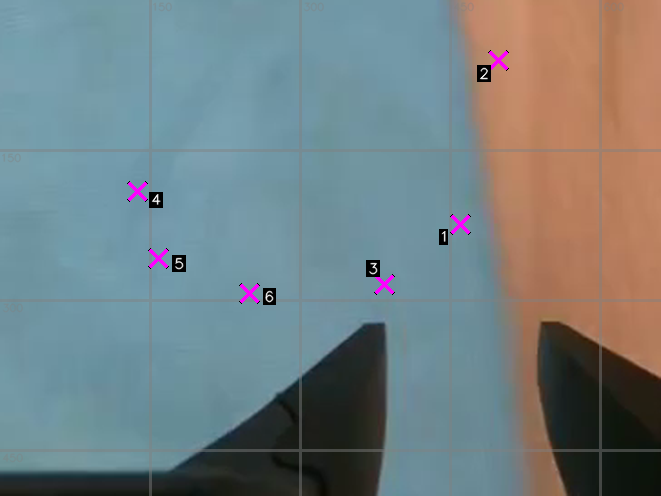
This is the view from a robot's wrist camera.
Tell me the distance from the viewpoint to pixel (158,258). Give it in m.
0.187
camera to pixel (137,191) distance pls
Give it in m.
0.192
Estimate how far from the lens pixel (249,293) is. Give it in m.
0.180
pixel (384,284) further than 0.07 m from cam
Yes.
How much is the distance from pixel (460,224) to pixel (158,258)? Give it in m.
0.092
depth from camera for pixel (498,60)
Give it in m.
0.176
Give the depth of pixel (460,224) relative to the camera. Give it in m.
0.171
